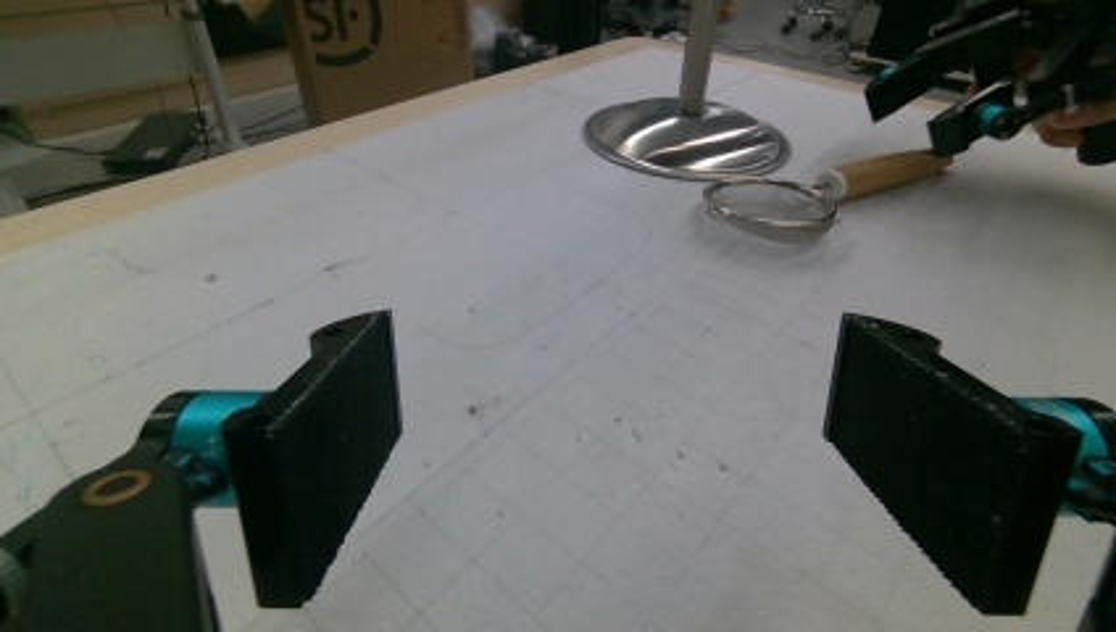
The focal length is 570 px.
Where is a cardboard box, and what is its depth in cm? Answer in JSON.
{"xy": [382, 51], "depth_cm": 168.8}
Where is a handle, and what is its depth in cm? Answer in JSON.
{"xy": [869, 177], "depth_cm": 33.8}
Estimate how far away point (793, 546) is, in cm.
17.1
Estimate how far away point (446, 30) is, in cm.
175.1
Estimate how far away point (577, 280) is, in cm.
27.5
